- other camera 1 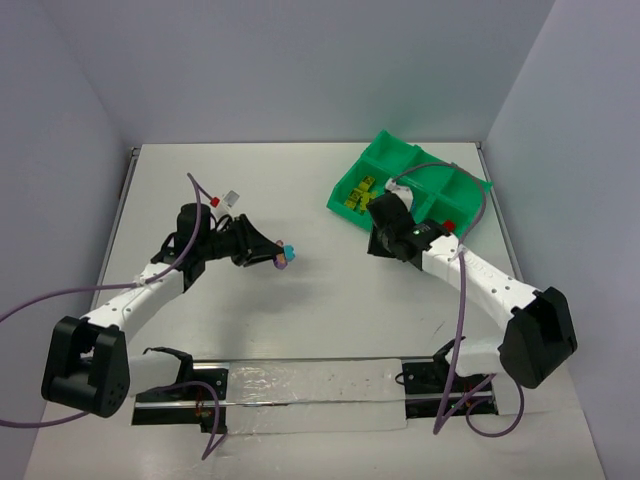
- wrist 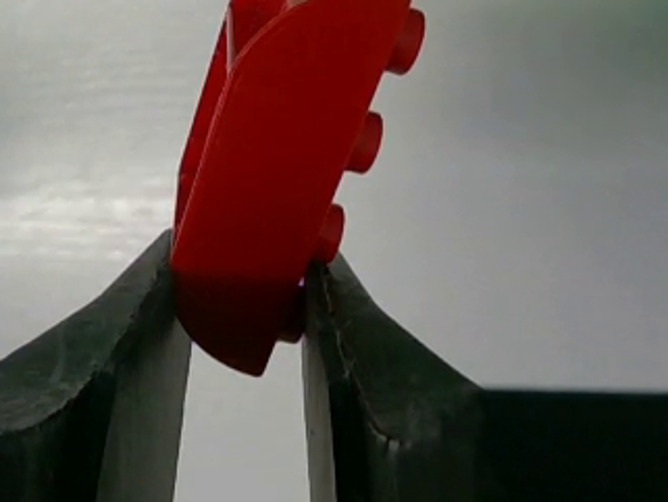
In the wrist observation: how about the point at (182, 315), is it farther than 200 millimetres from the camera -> no
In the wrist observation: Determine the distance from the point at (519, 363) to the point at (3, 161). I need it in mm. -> 186
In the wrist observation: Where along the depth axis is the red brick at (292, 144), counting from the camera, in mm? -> 112
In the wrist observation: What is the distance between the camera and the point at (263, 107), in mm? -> 109
